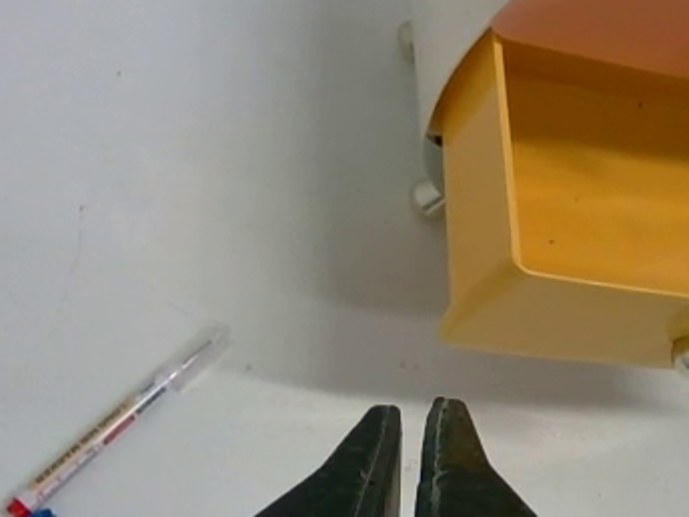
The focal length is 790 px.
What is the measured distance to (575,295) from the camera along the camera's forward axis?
0.302 metres

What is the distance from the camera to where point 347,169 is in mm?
493

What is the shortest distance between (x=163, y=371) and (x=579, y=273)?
216 millimetres

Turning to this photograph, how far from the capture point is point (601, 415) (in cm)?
45.8

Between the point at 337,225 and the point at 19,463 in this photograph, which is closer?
the point at 19,463

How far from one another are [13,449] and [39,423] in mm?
16

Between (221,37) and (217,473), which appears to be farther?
(221,37)

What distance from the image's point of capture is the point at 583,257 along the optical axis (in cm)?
38.5

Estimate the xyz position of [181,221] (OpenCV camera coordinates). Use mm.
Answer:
(-89, -20, 449)

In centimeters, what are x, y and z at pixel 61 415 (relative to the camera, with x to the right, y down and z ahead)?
(-13.6, 7.6, 38.6)

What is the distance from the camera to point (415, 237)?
48.3 cm

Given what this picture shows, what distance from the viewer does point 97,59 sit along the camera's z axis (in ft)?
1.594

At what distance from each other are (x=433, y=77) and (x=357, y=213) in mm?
115

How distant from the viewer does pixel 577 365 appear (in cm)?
47.0

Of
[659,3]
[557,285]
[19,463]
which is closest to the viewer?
[557,285]

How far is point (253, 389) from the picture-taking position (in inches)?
16.31

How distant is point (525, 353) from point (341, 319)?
0.127 meters

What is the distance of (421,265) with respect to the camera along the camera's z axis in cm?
47.5

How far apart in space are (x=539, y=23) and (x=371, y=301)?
0.188 meters

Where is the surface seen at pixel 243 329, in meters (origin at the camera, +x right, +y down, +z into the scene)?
(-0.054, 0.039, 0.429)

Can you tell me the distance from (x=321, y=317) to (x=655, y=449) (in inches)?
8.68

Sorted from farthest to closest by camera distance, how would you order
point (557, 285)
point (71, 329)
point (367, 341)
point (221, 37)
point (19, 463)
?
point (221, 37) > point (367, 341) > point (71, 329) > point (19, 463) > point (557, 285)
